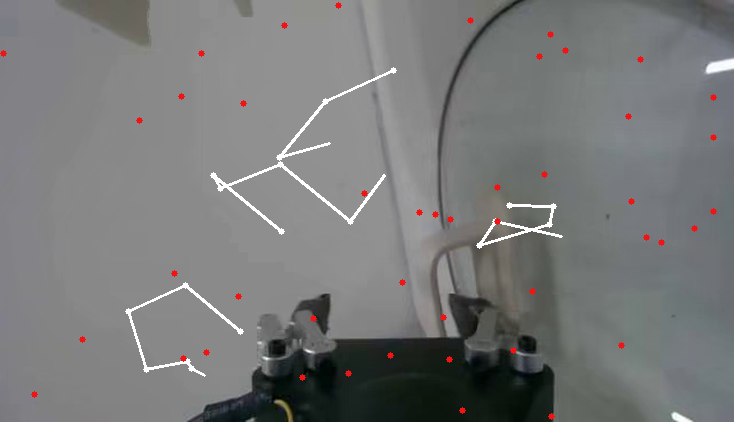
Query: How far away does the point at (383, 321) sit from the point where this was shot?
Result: 57.9 centimetres
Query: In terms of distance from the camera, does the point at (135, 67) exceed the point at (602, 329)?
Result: yes
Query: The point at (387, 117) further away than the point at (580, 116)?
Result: yes
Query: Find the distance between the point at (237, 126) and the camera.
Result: 48.7 centimetres
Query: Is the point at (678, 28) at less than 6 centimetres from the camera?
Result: no
